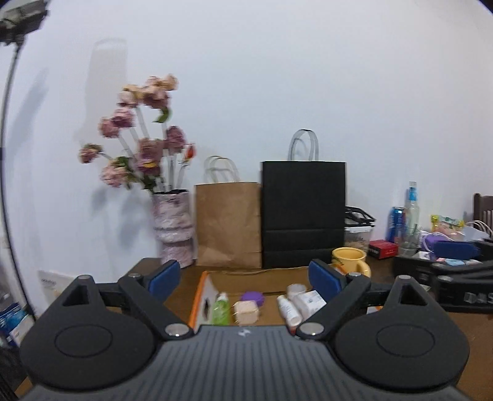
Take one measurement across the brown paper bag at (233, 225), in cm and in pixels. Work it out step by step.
Actual span ≈ 20.8 cm
Endpoints: (196, 226), (260, 225)
Span in pixels = √((260 - 196)² + (226 - 225)²) = 64 px
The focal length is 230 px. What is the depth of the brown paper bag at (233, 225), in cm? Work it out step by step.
Depth = focal length × actual span / span in pixels = 230 × 20.8 / 64 = 74.8 cm
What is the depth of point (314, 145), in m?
0.739
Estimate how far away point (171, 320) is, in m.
0.064
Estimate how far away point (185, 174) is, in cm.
75.9
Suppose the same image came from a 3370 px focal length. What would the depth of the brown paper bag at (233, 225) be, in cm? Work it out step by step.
Depth = focal length × actual span / span in pixels = 3370 × 20.8 / 64 = 1095.2 cm
